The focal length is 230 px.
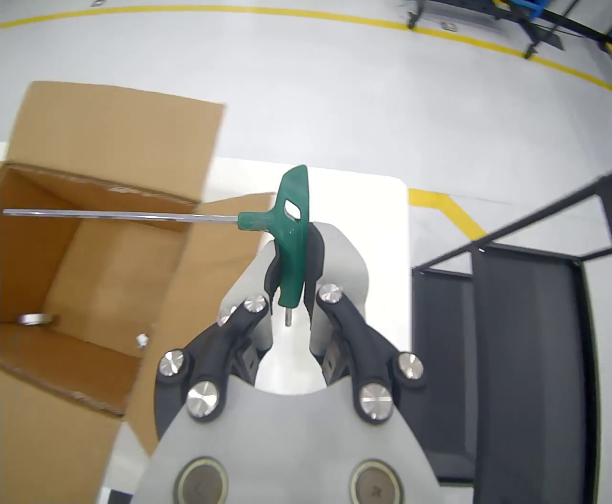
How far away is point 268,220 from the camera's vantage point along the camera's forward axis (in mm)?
124

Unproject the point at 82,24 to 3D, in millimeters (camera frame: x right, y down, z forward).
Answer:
(-1714, -1789, 1576)

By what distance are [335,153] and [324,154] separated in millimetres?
59

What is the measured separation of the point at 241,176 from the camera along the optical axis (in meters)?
0.469

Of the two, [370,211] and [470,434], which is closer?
[370,211]

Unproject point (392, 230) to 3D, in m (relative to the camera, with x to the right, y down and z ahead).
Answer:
(0.186, -0.026, 0.434)

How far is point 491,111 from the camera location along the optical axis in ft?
4.557

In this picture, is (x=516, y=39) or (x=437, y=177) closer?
(x=437, y=177)

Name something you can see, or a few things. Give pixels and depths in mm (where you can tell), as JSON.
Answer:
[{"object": "round disc", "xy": [33, 319]}, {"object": "hex key", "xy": [292, 225], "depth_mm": 123}]

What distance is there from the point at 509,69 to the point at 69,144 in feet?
8.734

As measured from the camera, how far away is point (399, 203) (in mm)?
455

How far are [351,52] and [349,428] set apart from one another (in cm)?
209.6

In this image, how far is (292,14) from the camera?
1.679m

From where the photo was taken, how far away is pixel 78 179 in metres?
0.272

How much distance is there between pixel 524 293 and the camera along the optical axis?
0.592m

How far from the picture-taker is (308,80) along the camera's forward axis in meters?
1.430

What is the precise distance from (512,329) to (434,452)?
0.520 meters

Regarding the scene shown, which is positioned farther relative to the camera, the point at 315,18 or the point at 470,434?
the point at 315,18
